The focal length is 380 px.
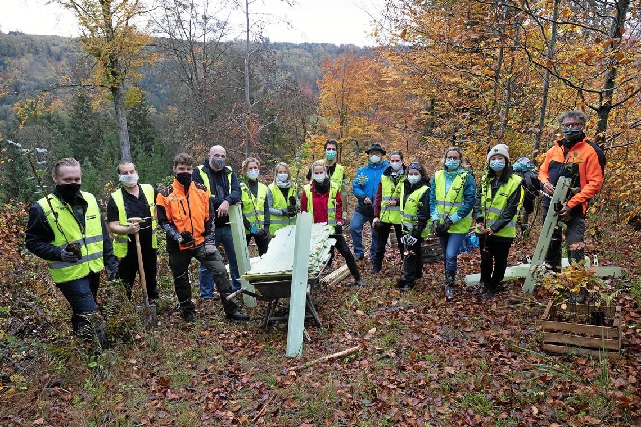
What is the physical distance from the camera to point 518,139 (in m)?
9.74

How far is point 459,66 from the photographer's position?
1112 centimetres

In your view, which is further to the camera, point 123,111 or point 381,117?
point 381,117

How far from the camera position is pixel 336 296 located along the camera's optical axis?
6207mm

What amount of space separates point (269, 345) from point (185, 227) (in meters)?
1.90

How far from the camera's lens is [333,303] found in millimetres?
5984

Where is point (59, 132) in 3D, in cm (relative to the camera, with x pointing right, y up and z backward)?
(-2415, 753, -3516)

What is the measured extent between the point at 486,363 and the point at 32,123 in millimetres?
46496

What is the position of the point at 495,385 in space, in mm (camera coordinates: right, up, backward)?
(1717, -1684, -3719)

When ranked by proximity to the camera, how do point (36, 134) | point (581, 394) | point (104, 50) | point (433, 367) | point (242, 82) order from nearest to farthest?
point (581, 394) → point (433, 367) → point (104, 50) → point (242, 82) → point (36, 134)

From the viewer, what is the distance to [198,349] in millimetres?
4785

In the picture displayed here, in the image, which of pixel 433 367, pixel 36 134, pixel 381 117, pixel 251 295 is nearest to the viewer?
pixel 433 367

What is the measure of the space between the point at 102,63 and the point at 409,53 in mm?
12883

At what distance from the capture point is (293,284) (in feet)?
14.9

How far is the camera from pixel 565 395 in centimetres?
343

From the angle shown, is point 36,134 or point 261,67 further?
point 36,134

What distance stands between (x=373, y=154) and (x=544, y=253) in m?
3.46

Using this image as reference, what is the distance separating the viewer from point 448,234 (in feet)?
18.7

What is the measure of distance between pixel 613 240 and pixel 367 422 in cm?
626

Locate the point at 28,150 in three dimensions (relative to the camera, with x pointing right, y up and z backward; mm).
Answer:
(-2786, 603, -3619)

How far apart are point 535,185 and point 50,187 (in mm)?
7535

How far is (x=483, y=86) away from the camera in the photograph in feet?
28.8

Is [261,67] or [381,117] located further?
[381,117]
